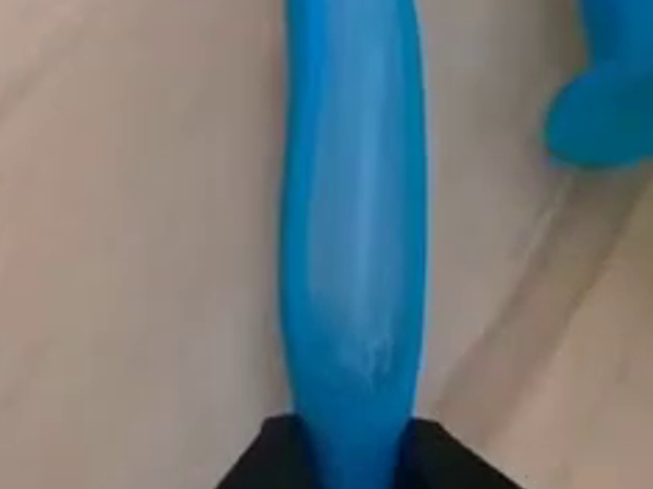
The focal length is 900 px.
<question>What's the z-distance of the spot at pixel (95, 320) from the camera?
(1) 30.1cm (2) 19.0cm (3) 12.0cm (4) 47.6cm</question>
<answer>(3) 12.0cm</answer>
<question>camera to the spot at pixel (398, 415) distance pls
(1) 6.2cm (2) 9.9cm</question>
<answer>(2) 9.9cm</answer>
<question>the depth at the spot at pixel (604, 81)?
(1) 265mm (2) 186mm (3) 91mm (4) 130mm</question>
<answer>(4) 130mm</answer>
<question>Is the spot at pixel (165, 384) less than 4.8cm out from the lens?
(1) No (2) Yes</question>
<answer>(1) No</answer>
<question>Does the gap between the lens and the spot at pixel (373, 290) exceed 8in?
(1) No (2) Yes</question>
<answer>(1) No</answer>
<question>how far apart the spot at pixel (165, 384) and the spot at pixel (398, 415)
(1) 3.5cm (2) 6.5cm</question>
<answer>(1) 3.5cm</answer>
